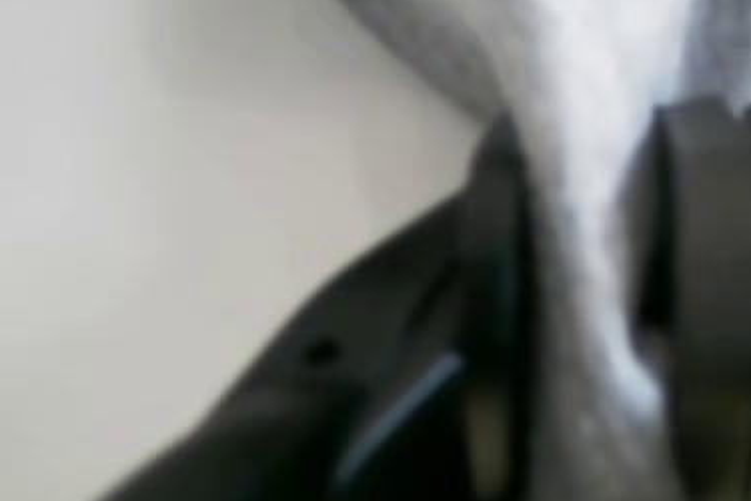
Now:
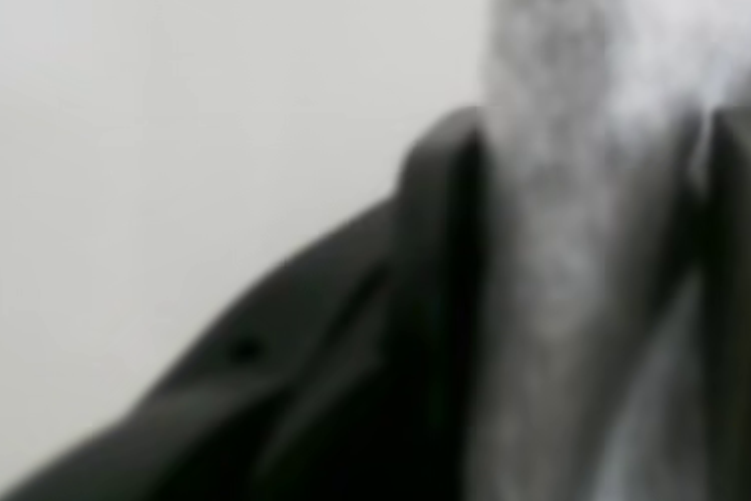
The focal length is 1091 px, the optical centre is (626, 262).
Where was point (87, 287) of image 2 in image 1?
out of view
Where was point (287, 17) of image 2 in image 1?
out of view
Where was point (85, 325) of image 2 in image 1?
out of view
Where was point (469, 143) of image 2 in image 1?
on the gripper
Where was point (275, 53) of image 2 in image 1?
out of view
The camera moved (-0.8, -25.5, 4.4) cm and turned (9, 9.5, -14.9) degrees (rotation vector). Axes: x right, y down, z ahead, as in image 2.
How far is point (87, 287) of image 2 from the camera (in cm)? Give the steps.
Match in image 1: out of view, so can't triangulate
Depth ≈ 15.0 cm
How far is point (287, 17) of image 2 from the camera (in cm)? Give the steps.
Match in image 1: out of view, so can't triangulate
Depth ≈ 16.0 cm
